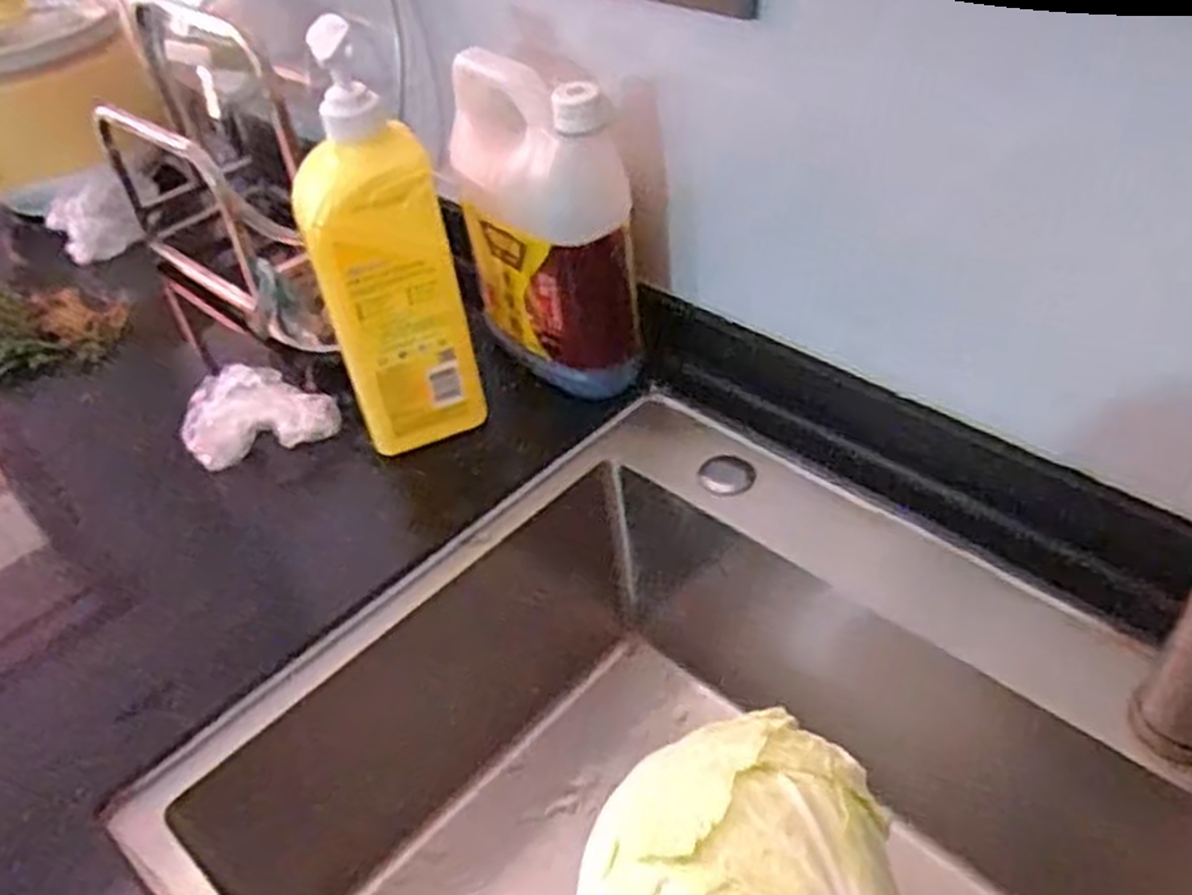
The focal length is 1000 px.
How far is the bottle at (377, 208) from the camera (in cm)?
64.4
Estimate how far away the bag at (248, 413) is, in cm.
73.6
